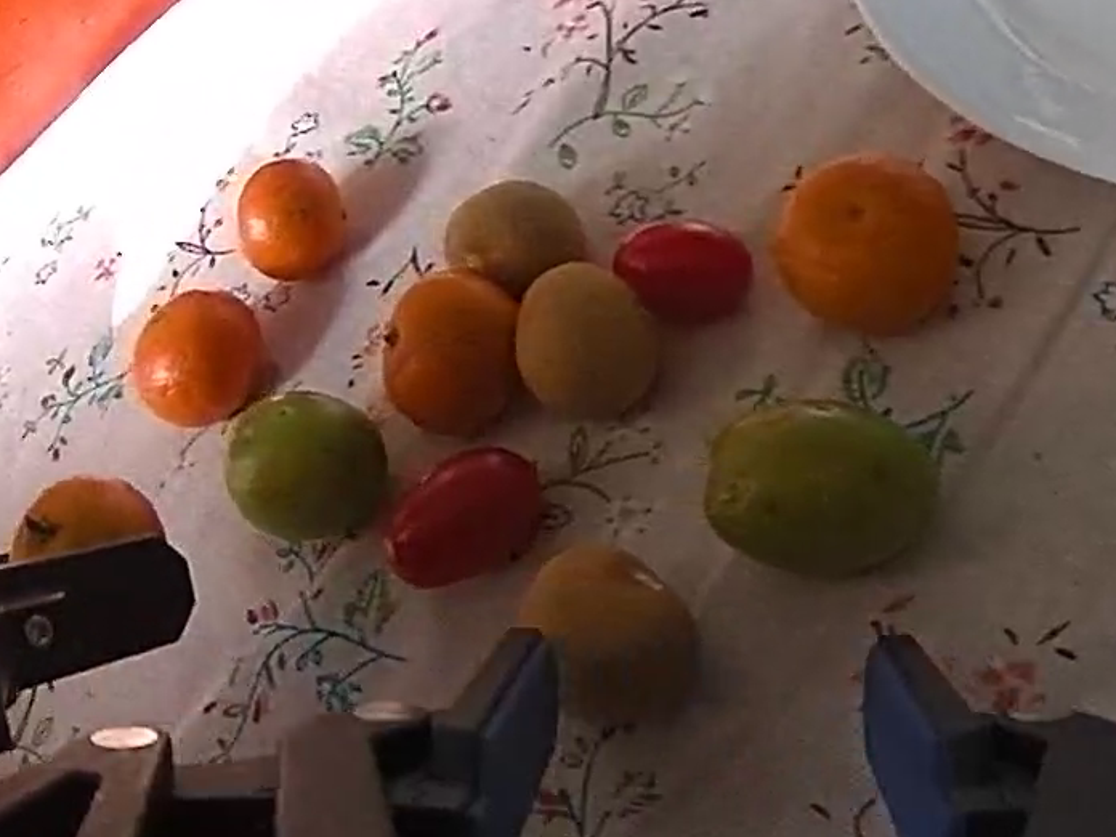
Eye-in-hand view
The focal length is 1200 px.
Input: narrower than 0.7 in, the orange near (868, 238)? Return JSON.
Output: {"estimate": false}
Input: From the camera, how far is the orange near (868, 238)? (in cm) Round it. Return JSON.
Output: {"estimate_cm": 20}
